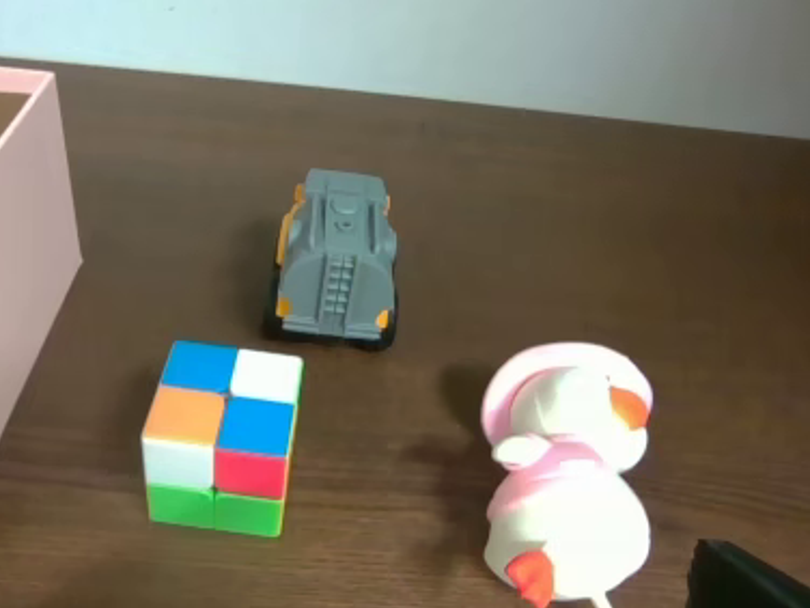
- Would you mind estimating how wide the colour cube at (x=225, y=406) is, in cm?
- About 5.0 cm across.
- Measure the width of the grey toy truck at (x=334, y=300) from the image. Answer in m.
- Around 0.052 m across.
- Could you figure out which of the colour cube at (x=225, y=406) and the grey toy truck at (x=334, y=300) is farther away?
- The grey toy truck is further.
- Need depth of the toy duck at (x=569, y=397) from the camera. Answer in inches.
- It's 10.7 in away.
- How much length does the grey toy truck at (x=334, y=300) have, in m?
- I'd say 0.083 m.
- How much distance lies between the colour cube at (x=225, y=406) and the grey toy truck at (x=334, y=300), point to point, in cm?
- roughly 8.3 cm
